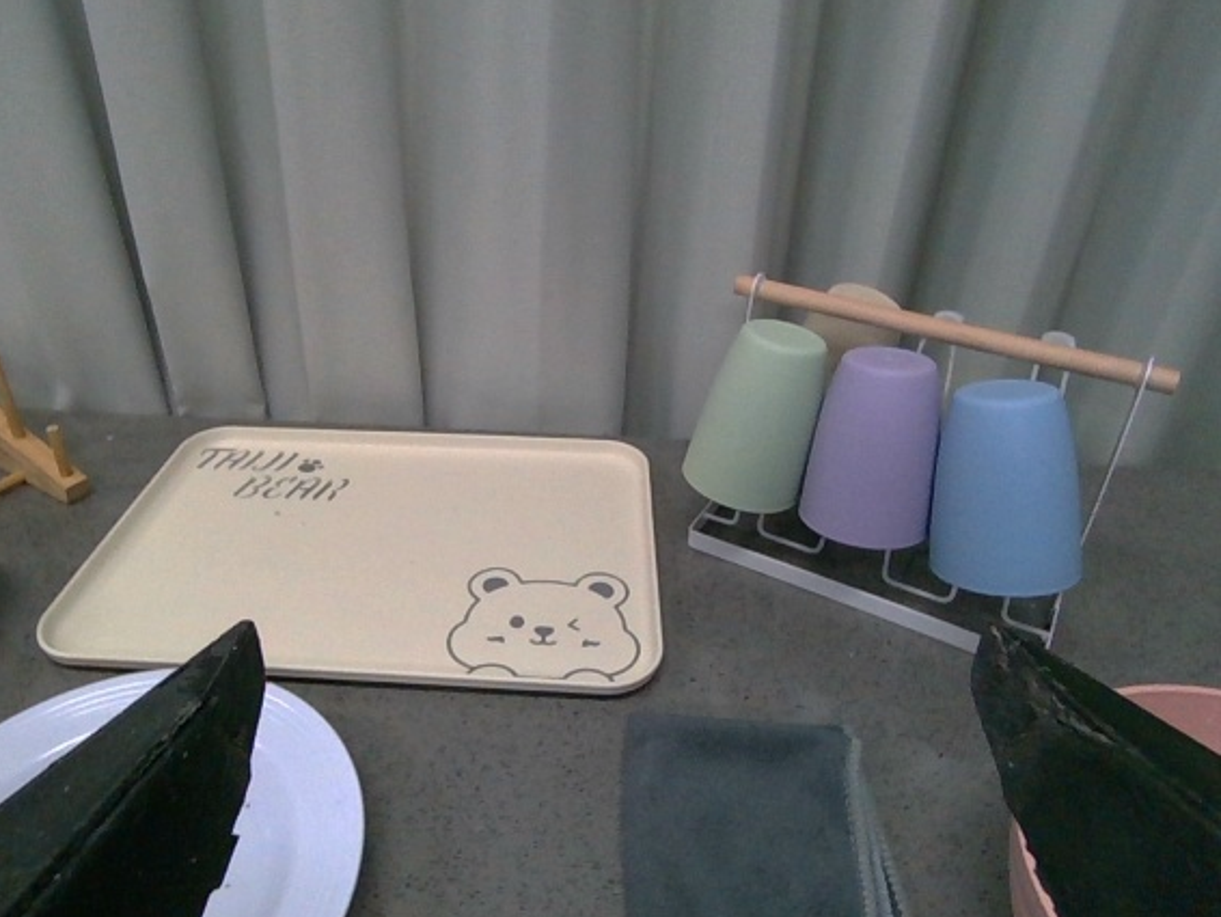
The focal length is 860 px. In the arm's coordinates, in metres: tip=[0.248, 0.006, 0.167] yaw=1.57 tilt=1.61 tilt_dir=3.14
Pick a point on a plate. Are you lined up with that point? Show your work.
Plate: at (283, 898)
Where the gripper would land, going straight down: below the image
Gap right in the image: about -0.117 m
Gap up in the image: about 0.151 m
Image right, in the arm's axes = (cos(yaw), sin(yaw)) = (cos(1.57), sin(1.57)) = (0.001, 1.000)
Image up, in the arm's axes = (-sin(yaw), cos(yaw)) = (-1.000, 0.001)
Move = gap right * image right + gap up * image up = -0.117 * (0.001, 1.000) + 0.151 * (-1.000, 0.001) = (-0.151, -0.117) m
New position = tip + move = (0.248, 0.006) + (-0.151, -0.117) = (0.097, -0.111) m
Distance to move = sqrt((-0.151)^2 + (-0.117)^2) = 0.191 m
Lined up (within 0.02 m)? 0.191 >= 0.02, so no
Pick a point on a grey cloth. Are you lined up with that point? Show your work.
Grey cloth: at (753, 844)
Where the gripper would land, going straight down: below the image
Gap right in the image: about 0.089 m
Gap up in the image: about 0.187 m
Image right, in the arm's axes = (cos(yaw), sin(yaw)) = (cos(1.57), sin(1.57)) = (0.001, 1.000)
Image up, in the arm's axes = (-sin(yaw), cos(yaw)) = (-1.000, 0.001)
Move = gap right * image right + gap up * image up = 0.089 * (0.001, 1.000) + 0.187 * (-1.000, 0.001) = (-0.187, 0.089) m
New position = tip + move = (0.248, 0.006) + (-0.187, 0.089) = (0.061, 0.095) m
Distance to move = sqrt((-0.187)^2 + 0.089^2) = 0.207 m
Lined up (within 0.02 m)? 0.207 >= 0.02, so no
